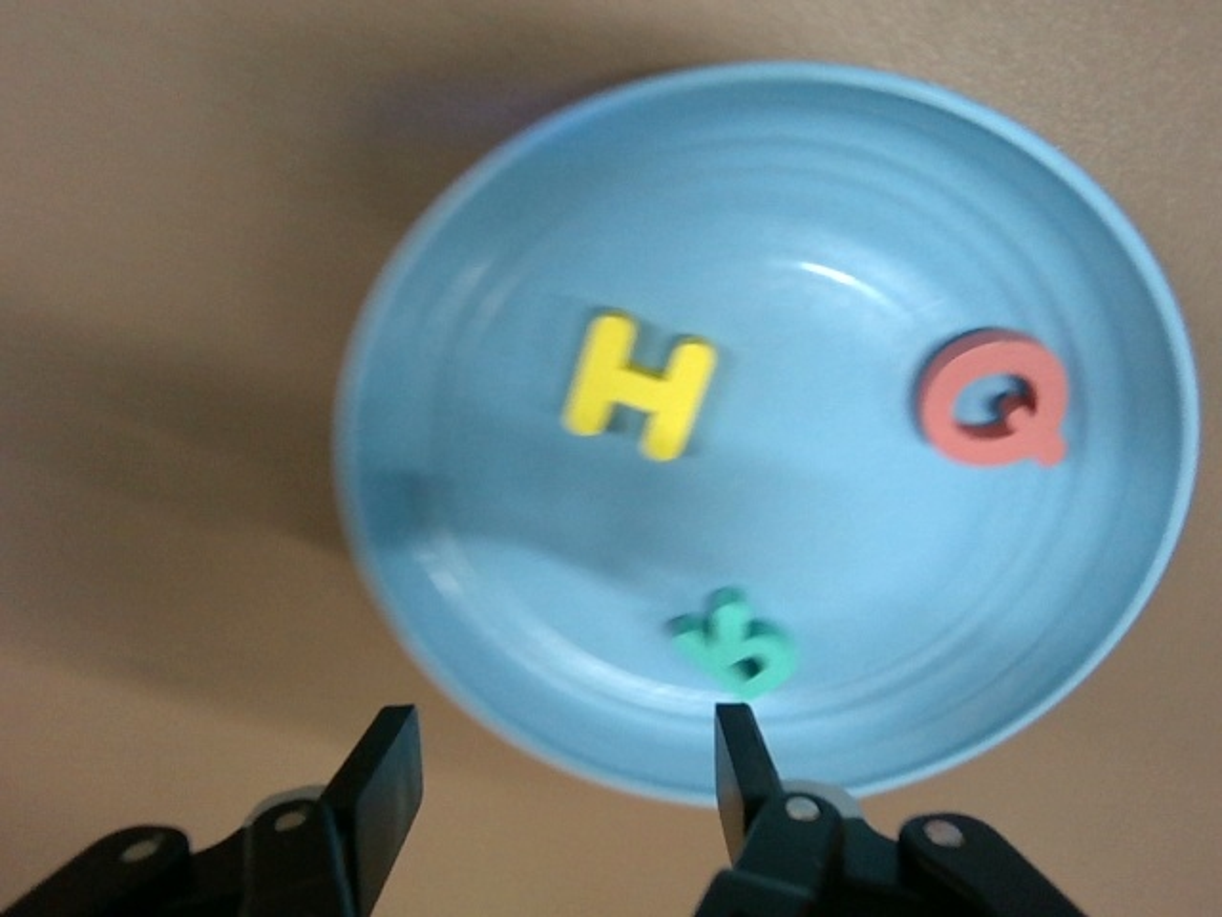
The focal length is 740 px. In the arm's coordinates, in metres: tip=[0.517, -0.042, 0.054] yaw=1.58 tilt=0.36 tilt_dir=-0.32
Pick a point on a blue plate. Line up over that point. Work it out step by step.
Blue plate: at (820, 190)
Going straight down, the gripper lands at: (598, 583)
Error right in the image ≈ 0.051 m
Error up in the image ≈ 0.108 m
Image right, in the arm's axes = (cos(yaw), sin(yaw)) = (cos(1.58), sin(1.58)) = (-0.009, 1.000)
Image up, in the arm's axes = (-sin(yaw), cos(yaw)) = (-1.000, -0.009)
Move = error right · image right + error up · image up = 0.051 · (-0.009, 1.000) + 0.108 · (-1.000, -0.009) = (-0.108, 0.050) m
New position = tip + move = (0.517, -0.042) + (-0.108, 0.050) = (0.409, 0.008) m
Length of the move = √((-0.108)² + 0.050²) = 0.119 m
Lined up already (within 0.02 m)? 0.119 ≥ 0.02, so no
